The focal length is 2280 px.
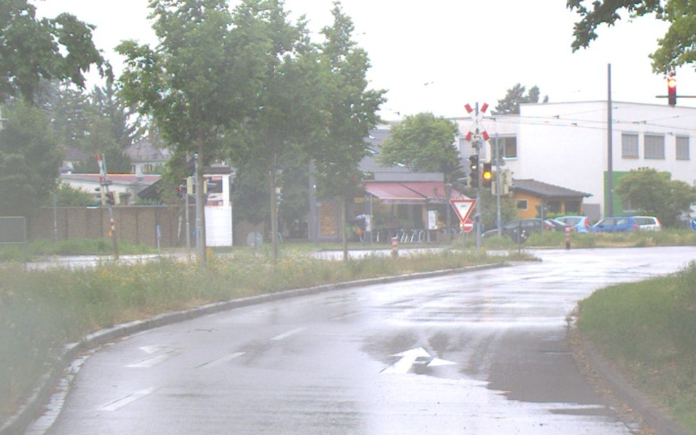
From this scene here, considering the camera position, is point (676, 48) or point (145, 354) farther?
point (676, 48)

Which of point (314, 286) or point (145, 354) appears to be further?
point (314, 286)

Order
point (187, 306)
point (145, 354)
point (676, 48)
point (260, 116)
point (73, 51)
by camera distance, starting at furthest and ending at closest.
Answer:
point (676, 48), point (260, 116), point (187, 306), point (145, 354), point (73, 51)

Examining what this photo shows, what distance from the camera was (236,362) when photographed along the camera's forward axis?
80.4 feet

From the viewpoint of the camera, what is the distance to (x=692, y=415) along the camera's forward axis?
1683 cm

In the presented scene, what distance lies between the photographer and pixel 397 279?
5493cm

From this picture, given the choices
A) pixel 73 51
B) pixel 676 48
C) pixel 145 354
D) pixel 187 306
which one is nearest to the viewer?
pixel 73 51

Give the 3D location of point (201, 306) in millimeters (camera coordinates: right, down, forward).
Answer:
(-2276, 1375, 35268)

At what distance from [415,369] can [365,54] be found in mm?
33430

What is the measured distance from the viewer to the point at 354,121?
5657 centimetres

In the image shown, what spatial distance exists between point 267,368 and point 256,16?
62.8ft

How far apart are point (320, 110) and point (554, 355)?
23.4 metres

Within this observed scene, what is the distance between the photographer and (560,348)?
28180mm

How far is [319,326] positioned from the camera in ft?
106

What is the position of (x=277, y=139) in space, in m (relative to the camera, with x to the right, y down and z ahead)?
(-1.56, -1.71, 50.19)

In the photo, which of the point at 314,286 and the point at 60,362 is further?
the point at 314,286

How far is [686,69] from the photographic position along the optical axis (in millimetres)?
62101

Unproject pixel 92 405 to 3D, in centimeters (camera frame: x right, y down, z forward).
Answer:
(-206, 150, 1827)

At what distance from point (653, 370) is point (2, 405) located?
8172 millimetres

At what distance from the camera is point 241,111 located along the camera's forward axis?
142 ft

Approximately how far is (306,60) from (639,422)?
31.3 metres

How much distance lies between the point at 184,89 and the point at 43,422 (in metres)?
27.3

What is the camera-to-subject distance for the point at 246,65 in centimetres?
4345
